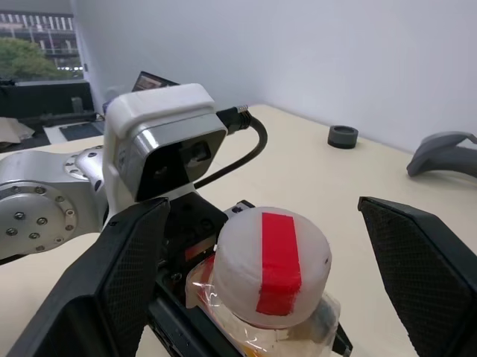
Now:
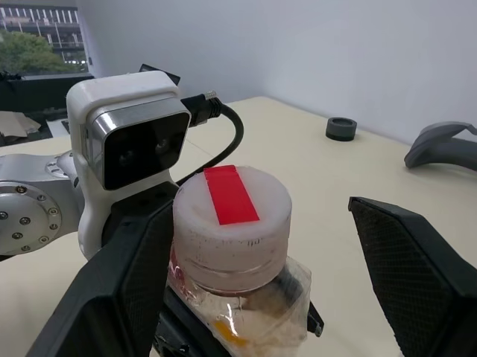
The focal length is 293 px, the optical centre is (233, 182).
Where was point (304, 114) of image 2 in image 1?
[304, 122]
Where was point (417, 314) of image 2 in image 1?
on the gripper
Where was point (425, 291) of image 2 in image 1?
on the gripper
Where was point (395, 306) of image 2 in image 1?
on the gripper
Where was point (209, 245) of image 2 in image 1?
moved
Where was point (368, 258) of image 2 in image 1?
on the gripper
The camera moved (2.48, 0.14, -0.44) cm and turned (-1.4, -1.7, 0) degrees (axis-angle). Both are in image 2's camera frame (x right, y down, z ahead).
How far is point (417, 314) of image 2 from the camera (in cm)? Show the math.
Match in image 1: it moves with the camera, so can't triangulate
Depth ~ 6.6 cm
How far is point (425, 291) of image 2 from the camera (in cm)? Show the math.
Match in image 1: it moves with the camera, so can't triangulate
Depth ~ 6.4 cm
